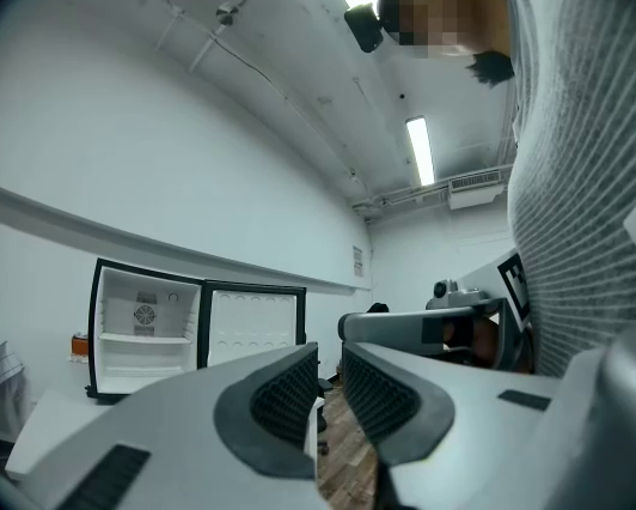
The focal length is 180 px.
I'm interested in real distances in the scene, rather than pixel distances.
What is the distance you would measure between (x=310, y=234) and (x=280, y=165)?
3.130ft

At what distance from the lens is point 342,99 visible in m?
1.838

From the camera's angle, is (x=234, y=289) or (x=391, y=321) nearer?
(x=391, y=321)

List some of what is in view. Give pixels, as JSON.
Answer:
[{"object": "fridge", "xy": [141, 329]}]

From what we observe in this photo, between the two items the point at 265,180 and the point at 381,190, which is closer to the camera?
the point at 265,180

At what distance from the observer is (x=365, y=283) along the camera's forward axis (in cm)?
362.4

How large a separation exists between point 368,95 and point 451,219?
2946 mm

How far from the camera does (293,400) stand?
0.264 ft

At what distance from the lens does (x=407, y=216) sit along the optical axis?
3833mm

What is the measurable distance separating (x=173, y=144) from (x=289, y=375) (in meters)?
1.750

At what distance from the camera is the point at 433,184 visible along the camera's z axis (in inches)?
117.73

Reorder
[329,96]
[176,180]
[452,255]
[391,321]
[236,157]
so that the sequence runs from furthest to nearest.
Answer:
1. [452,255]
2. [329,96]
3. [236,157]
4. [176,180]
5. [391,321]

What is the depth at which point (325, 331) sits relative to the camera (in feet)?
8.037

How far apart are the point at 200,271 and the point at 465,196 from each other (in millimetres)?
4170

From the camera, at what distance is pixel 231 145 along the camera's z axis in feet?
4.981

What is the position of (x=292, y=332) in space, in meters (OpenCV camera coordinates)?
(-0.108, 0.320, 0.712)

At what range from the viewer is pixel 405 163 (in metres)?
2.706

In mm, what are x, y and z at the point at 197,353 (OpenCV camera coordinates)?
(-470, 384, 583)
